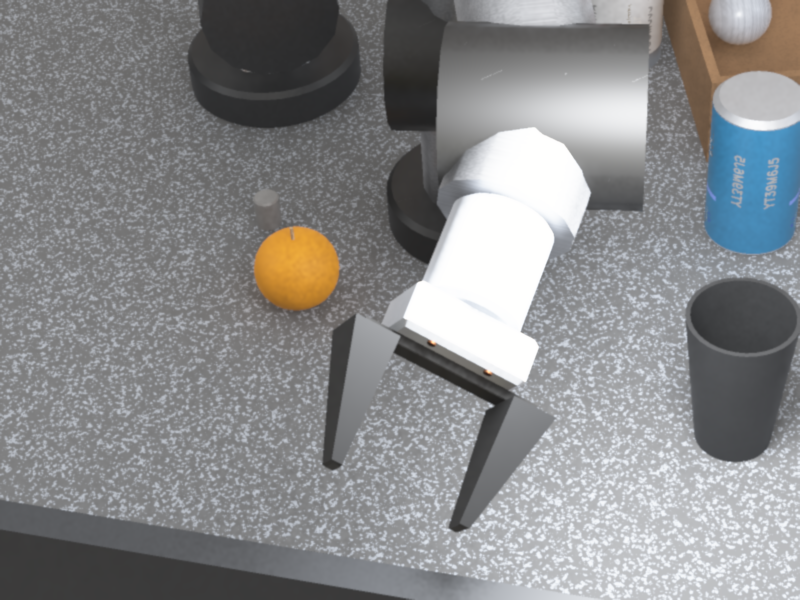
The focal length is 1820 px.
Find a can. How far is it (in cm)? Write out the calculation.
Pixel: (754, 163)
Edges: (748, 254), (761, 71)
Size in the image = √((761 − 748)² + (254 − 71)²) = 183 px
Actual size ≈ 13.2 cm
Distance = focal length × actual size / size in the image = 1820 × 13.2 / 183 = 131.3 cm
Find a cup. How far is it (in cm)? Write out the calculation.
Pixel: (739, 380)
Edges: (742, 277), (742, 461)
Size in the image = 461 − 277 = 184 px
Actual size ≈ 12.1 cm
Distance = focal length × actual size / size in the image = 1820 × 12.1 / 184 = 119.7 cm
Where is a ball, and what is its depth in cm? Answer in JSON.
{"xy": [739, 19], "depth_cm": 147.0}
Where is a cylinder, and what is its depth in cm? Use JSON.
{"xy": [267, 210], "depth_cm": 135.6}
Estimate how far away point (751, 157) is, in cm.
125.4
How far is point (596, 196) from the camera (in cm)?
99.2
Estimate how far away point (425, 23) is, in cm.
122.6
